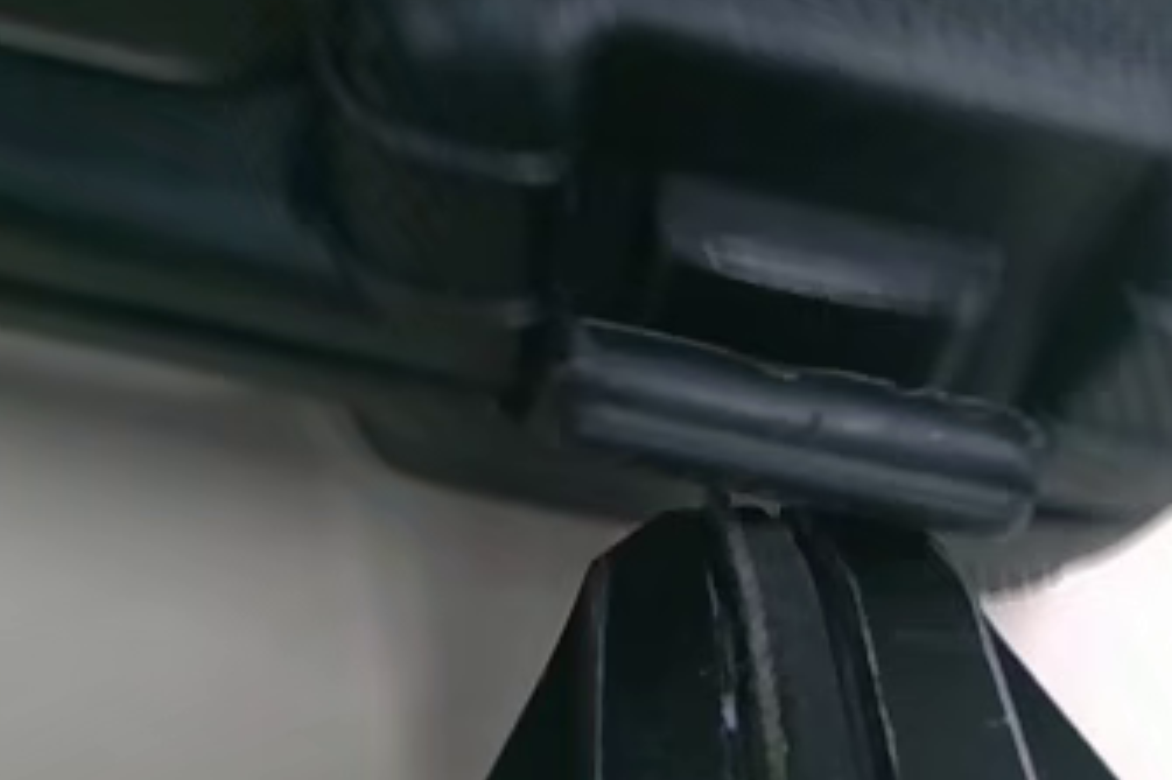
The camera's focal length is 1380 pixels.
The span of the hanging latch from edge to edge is 0.02 meters.
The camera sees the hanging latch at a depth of 0.07 meters.
